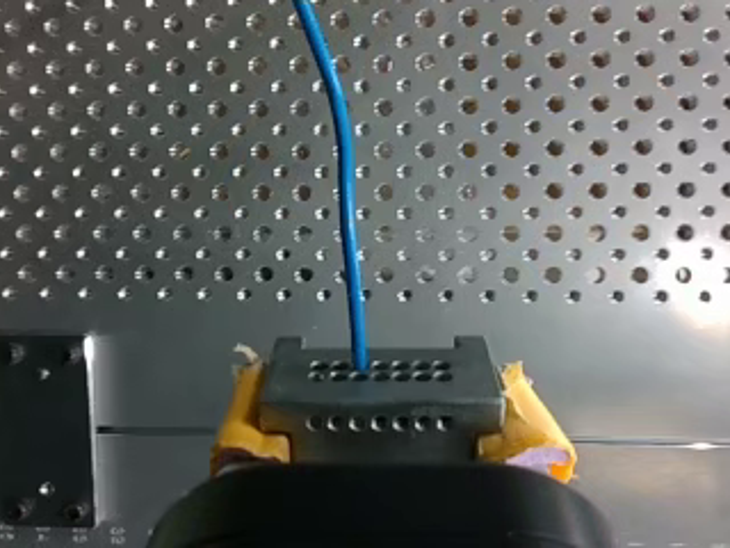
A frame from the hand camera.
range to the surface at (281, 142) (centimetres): 33.3
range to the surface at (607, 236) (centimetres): 32.5
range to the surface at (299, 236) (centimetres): 33.8
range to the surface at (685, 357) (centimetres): 32.6
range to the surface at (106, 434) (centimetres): 34.9
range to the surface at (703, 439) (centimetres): 32.7
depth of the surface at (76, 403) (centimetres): 34.5
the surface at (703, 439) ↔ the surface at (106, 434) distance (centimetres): 29.5
